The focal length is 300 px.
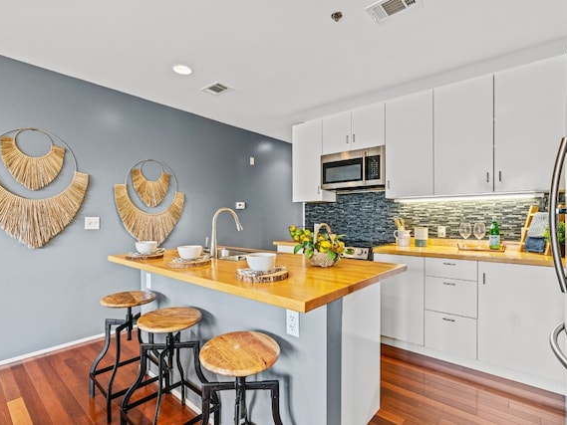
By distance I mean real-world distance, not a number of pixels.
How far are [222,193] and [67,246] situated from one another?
6.16 ft

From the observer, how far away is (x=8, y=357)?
2466 mm

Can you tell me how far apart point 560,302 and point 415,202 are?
58.3 inches

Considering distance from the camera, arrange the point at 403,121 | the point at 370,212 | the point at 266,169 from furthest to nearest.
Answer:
the point at 266,169, the point at 370,212, the point at 403,121

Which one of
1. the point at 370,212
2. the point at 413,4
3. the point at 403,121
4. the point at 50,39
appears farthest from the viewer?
the point at 370,212

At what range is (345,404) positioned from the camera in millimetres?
1466

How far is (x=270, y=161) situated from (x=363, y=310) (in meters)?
3.64

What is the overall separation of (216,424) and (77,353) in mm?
1745

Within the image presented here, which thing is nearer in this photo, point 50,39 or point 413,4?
point 413,4

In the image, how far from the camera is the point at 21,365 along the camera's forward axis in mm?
2431

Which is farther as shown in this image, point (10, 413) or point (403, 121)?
point (403, 121)

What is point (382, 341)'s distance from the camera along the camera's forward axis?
2.90 m

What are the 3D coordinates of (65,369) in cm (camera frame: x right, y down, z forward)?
(-172, 124, 238)

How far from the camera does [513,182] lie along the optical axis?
247cm

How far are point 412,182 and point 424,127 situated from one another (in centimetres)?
53

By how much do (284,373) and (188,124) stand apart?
3.17 metres

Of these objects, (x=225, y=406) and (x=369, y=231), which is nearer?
(x=225, y=406)

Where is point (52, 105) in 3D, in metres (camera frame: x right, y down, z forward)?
(-2.07, -0.96, 2.71)

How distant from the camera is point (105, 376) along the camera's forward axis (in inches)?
89.5

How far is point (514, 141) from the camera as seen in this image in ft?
8.09

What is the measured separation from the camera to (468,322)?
2388 mm

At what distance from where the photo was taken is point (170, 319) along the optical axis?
1706mm

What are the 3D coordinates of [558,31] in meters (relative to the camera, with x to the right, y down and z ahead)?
(1.87, -1.23, 2.06)
